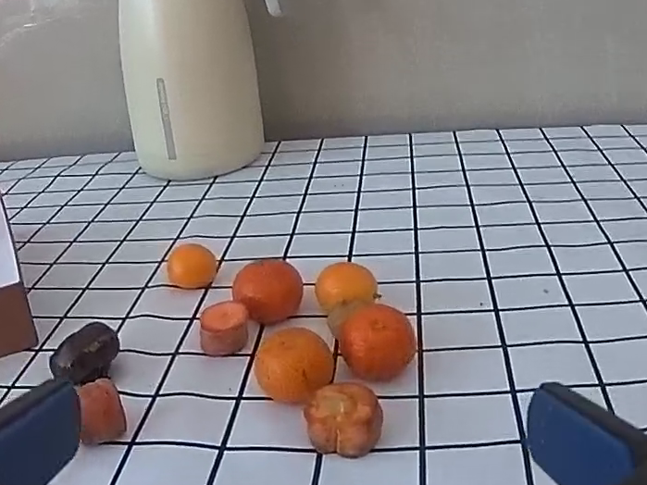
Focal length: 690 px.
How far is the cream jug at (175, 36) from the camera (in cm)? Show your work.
Physical size ≈ 12.8 cm
Edges: (118, 40), (250, 32)
Size in the image = sqrt((250 - 118)^2 + (40 - 32)^2) = 132 px
Depth = focal length * physical size / size in the image = 690 * 12.8 / 132 = 66.9 cm
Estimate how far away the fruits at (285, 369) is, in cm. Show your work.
Physical size ≈ 4.0 cm
Edges: (261, 390), (322, 339)
Size in the image = sqrt((322 - 261)^2 + (390 - 339)^2) = 80 px
Depth = focal length * physical size / size in the image = 690 * 4.0 / 80 = 34.5 cm
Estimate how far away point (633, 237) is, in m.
0.467
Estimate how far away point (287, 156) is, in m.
0.706
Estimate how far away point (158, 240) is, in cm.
54.8
